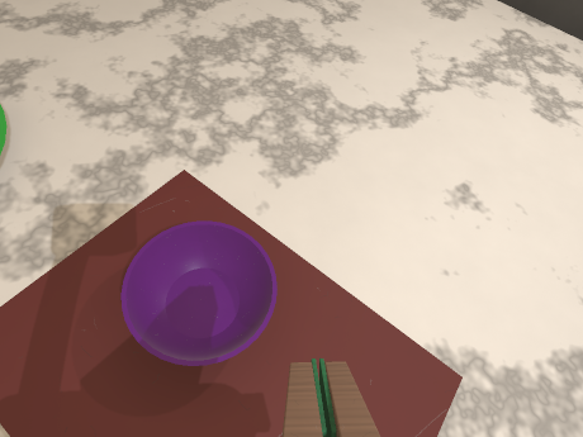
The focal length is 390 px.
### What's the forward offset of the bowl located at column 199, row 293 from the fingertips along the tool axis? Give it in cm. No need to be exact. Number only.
16

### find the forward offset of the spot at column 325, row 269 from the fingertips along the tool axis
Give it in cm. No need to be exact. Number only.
20

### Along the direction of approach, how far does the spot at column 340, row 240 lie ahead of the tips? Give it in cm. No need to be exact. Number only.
22

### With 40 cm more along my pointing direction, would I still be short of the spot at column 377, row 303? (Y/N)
N.

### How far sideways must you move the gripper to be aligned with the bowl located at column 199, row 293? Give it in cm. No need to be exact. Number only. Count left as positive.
6

